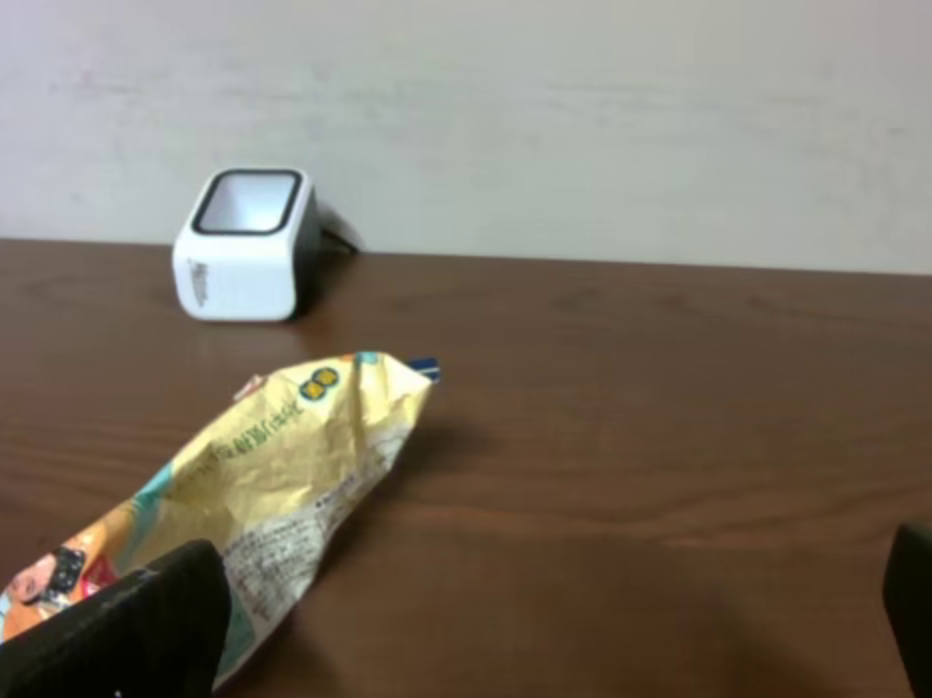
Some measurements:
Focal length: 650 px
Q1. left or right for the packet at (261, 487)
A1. Left.

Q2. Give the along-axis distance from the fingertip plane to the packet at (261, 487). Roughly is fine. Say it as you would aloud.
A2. Fourteen centimetres.

